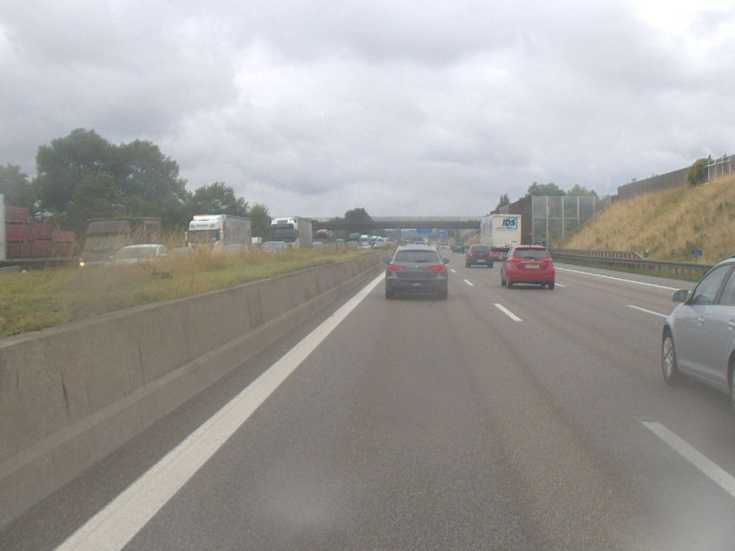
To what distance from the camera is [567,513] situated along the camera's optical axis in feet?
19.8

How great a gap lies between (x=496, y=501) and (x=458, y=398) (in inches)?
162

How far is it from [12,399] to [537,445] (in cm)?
385

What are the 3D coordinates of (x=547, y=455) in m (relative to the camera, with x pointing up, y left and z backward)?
(-1.25, -1.31, -7.61)

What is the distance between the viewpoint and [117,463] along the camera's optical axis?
294 inches

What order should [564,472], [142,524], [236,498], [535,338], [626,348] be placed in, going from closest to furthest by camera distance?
[142,524], [236,498], [564,472], [626,348], [535,338]

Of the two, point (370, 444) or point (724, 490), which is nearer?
point (724, 490)

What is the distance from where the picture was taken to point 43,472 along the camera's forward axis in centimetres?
635

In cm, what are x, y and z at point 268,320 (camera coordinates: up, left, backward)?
(-65, 149, -1608)

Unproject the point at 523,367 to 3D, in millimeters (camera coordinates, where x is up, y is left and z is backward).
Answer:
(-1101, -1972, -13198)

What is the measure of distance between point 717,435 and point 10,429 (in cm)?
546

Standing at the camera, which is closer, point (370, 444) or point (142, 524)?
point (142, 524)

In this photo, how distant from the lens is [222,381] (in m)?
11.6

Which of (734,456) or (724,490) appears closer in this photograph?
(724,490)

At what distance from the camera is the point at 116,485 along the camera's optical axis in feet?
22.3

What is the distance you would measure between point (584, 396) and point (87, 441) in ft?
17.5

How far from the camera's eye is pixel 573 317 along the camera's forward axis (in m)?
21.8

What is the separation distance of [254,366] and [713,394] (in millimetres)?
5588

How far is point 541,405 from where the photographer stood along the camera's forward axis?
32.6ft

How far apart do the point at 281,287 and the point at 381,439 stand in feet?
32.1

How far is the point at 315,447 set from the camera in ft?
26.1

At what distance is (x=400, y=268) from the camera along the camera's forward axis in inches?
1072

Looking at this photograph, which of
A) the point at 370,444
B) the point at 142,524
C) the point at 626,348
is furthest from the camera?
the point at 626,348
